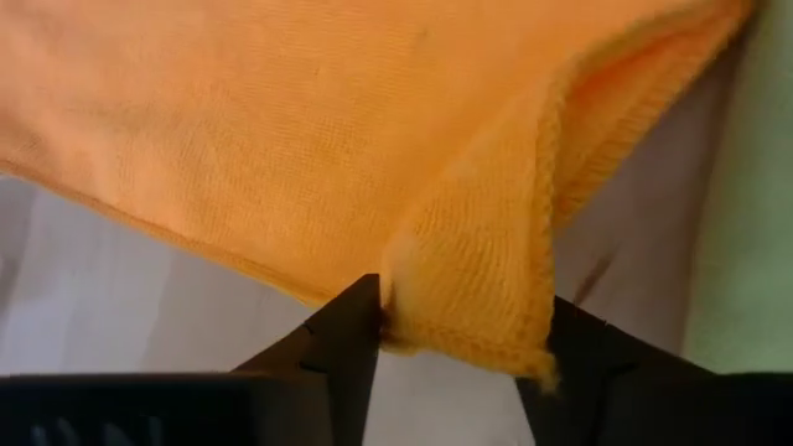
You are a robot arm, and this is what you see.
Which direction in the image, down or up, should the orange microfiber towel at pixel <335, 140> be moved toward the lime green towel at pixel <739, 336>?

down

Which side should the gripper move toward to decrease its distance from the orange microfiber towel at pixel <335, 140>?

left

Determine whether the gripper fingers lie to the left or right of the lime green towel at pixel <739, 336> in image coordinates.

left

